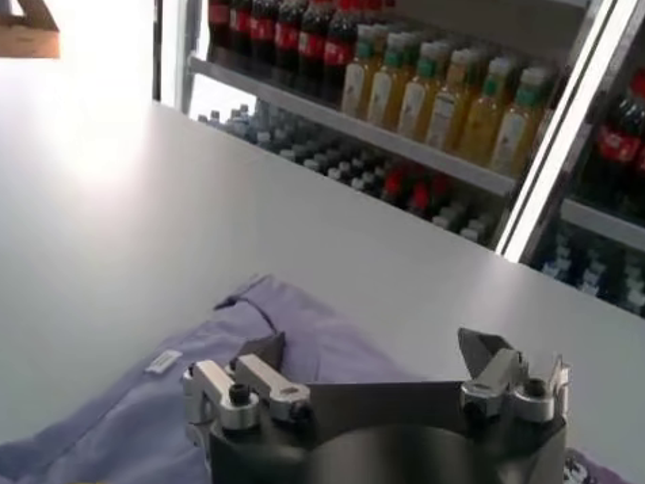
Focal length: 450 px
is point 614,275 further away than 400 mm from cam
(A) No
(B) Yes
(B)
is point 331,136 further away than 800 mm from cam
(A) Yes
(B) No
(A)
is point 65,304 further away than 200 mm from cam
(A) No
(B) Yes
(B)
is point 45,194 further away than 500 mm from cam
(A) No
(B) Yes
(A)
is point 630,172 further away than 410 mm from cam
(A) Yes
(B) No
(A)
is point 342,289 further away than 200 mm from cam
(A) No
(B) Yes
(B)
